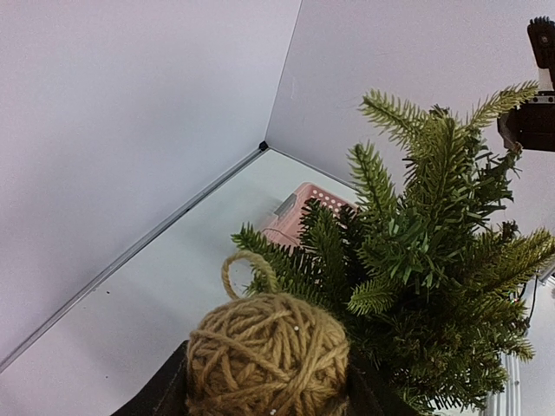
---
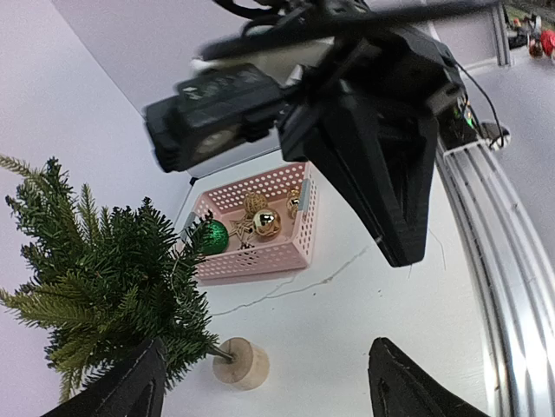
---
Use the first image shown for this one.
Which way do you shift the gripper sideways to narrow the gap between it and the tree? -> right
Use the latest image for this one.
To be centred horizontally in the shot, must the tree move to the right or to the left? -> right
